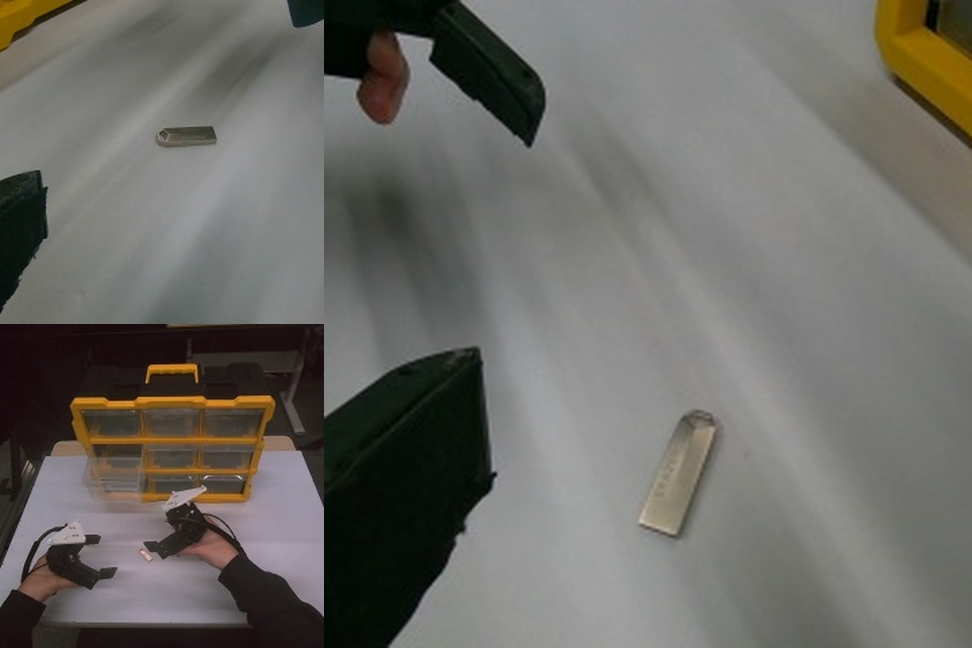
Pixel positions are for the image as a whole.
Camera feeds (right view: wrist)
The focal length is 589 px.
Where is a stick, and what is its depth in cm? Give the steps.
Location: (679, 473)
Edge pixels: (657, 530), (703, 411)
Apparent size = √((703 - 657)² + (530 - 411)²) = 128 px
Physical size ≈ 3.8 cm
Distance from the camera = focal length × physical size / apparent size = 589 × 3.8 / 128 = 17.5 cm
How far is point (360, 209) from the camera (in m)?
0.27
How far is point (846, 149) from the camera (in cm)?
25.2
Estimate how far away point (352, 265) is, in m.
0.25
